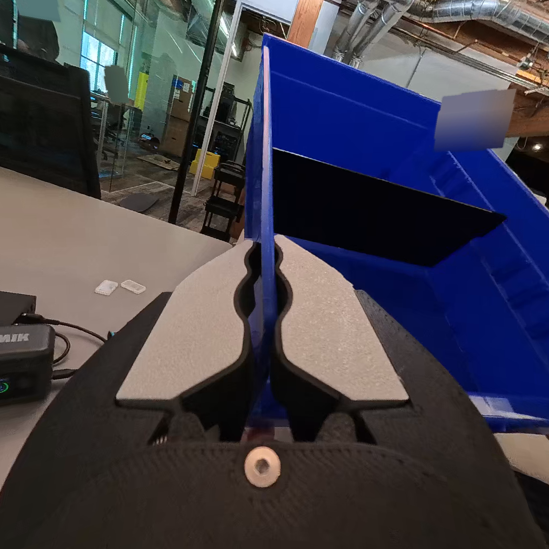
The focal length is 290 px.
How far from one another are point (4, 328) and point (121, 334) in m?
0.271

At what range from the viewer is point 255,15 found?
4.316 meters

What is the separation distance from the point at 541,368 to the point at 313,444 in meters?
0.219

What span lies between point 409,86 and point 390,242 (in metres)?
5.121

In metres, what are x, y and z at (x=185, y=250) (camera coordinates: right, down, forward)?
(-0.214, -0.059, 0.686)

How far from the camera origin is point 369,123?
0.306 meters

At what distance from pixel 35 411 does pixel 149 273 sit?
306 millimetres

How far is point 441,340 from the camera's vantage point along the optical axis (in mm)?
243

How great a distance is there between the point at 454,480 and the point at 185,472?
4.6cm

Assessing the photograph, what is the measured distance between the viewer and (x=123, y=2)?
438.0cm

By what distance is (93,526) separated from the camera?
0.043m

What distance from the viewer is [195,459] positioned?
0.051m

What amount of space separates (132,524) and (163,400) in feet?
0.073

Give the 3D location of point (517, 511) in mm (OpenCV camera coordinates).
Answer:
(39, 38, 50)

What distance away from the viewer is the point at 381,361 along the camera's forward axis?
0.240 feet

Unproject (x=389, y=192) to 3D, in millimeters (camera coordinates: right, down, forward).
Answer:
(82, -60, 212)

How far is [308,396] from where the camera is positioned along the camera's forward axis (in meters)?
0.069

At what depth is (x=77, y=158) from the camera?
2.708 ft
